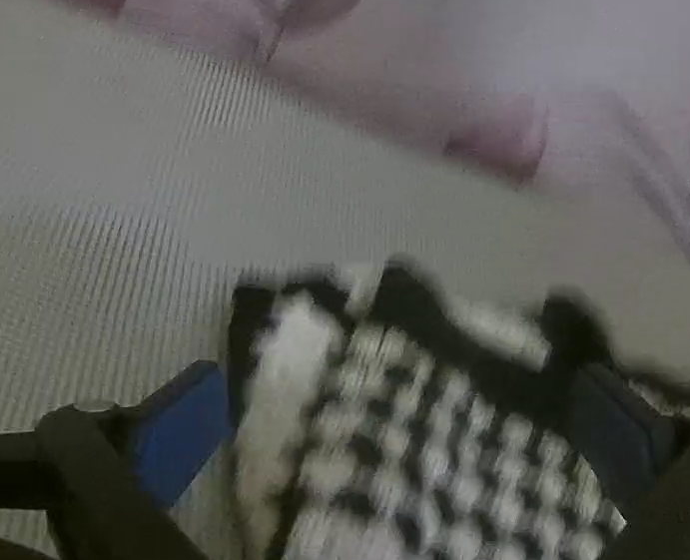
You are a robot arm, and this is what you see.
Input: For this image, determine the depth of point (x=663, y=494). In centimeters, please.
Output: Somewhere near 7.4 centimeters.
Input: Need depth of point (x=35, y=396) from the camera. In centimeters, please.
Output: Its depth is about 18.8 centimeters.
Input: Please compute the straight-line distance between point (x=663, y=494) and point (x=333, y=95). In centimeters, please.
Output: About 34.3 centimeters apart.
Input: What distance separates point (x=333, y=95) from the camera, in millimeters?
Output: Somewhere near 391 millimeters.
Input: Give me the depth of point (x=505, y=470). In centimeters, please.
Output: About 24.2 centimeters from the camera.
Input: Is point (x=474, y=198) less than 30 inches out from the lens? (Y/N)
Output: Y.
